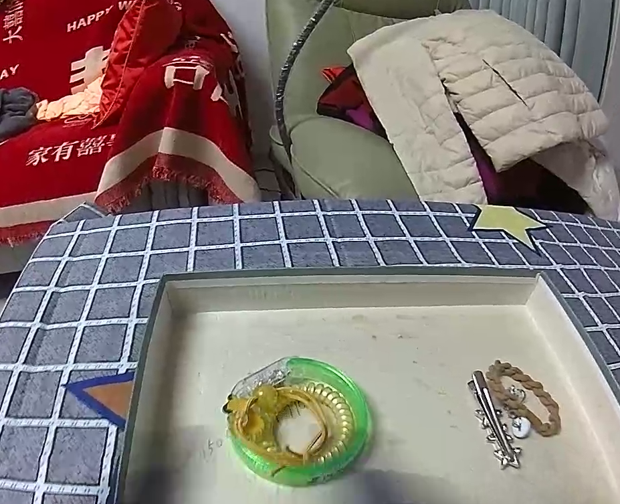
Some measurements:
[request] Which has the larger distance to the camera, the point at (78, 284) or the point at (539, 470)?
[reply] the point at (78, 284)
[request] Could you figure out which of the point at (338, 466) and the point at (570, 340) is farther away?
[reply] the point at (570, 340)
[request] Okay, the point at (176, 21) versus the point at (258, 355): which one's closer to the camera?
[reply] the point at (258, 355)
[request] Compute the depth of the point at (216, 345) in camera coordinates. (in m) Roughly is fine.
[reply] roughly 0.25 m
[request] Work out how far the point at (258, 355) is from the point at (176, 21). (in m) Roughly is fine.
[reply] roughly 1.10 m
